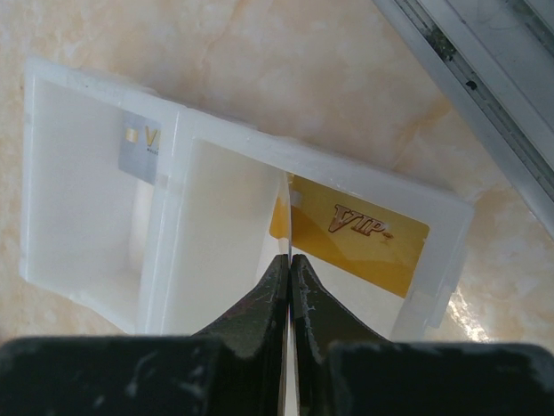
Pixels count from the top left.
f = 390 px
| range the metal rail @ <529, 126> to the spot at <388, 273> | 3.9 inches |
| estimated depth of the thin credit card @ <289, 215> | 8.3 inches |
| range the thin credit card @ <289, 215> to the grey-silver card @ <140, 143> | 4.7 inches |
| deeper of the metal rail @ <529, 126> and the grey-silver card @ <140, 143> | The grey-silver card |
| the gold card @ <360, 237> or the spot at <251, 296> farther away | The gold card @ <360, 237> |
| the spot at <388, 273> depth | 7.5 inches |
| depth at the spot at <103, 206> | 11.3 inches |
